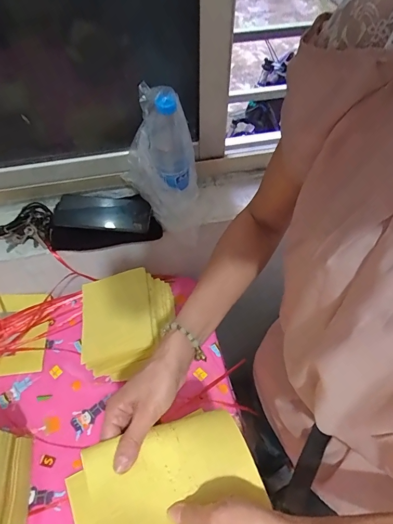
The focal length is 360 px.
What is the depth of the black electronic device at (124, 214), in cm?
69.1
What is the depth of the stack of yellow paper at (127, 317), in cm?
64.8
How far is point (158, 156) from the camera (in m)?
0.579
